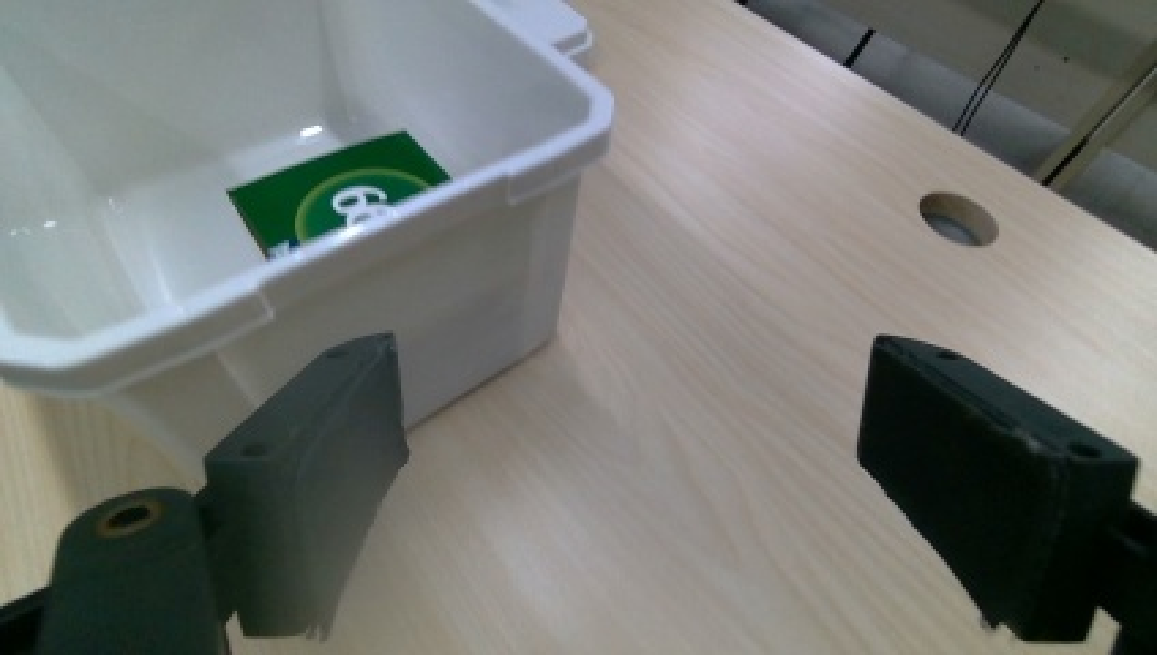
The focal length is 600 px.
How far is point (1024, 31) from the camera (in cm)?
120.6
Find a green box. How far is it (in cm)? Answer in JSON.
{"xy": [342, 189], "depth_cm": 22.7}
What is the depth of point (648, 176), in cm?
36.4
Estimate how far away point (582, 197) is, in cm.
34.8
